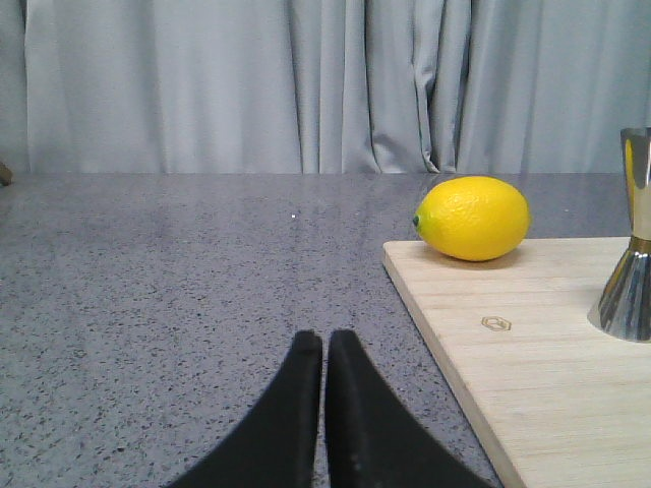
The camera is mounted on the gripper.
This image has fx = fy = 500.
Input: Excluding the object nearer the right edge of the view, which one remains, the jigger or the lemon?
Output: the lemon
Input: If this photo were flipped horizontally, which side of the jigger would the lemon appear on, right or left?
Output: right
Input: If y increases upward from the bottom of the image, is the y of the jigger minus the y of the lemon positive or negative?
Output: negative
